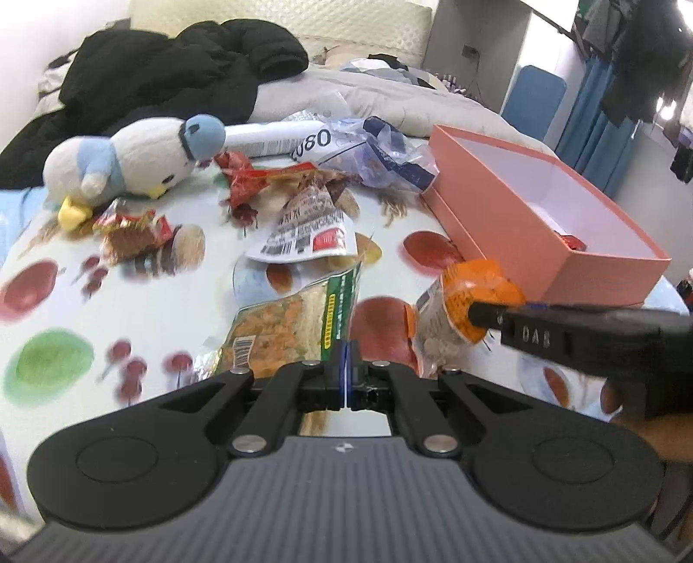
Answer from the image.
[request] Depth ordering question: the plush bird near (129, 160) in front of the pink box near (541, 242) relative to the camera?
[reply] Nope.
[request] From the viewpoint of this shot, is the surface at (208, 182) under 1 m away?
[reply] Yep.
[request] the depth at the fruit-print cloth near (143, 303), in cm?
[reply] Roughly 26.1 cm from the viewpoint.
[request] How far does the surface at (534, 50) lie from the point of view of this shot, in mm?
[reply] Estimated at 1401 mm.
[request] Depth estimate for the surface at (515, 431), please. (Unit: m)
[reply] I'd say 0.059 m.
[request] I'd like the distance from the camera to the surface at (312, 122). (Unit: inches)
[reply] Depth: 20.4 in.
